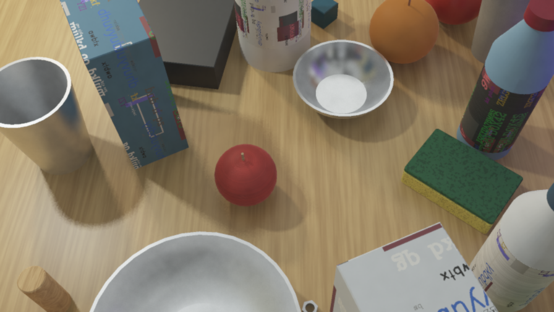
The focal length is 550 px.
**Can you tell how far the cup at (34, 99) is from the camera? Answer in centimetres. Use a full sentence.**
The scene depth at the cup at (34, 99) is 58.3 cm.

**The spot at pixel (42, 283) — depth? Answer in centimetres. Use a full sentence.**
The distance between the lens and the spot at pixel (42, 283) is 46.4 cm.

**Figure out whether the sponge at (461, 180) or the cylinder at (43, 290) is nearer the camera. Use a full sentence.**
Of the cylinder at (43, 290) and the sponge at (461, 180), the one in front from the camera's view is the cylinder.

**Of the box at (128, 75) and the spot at pixel (369, 64), which sits deeper in the scene? Use a full sentence.**
Between the spot at pixel (369, 64) and the box at (128, 75), the one that lies farther from the camera is the spot at pixel (369, 64).

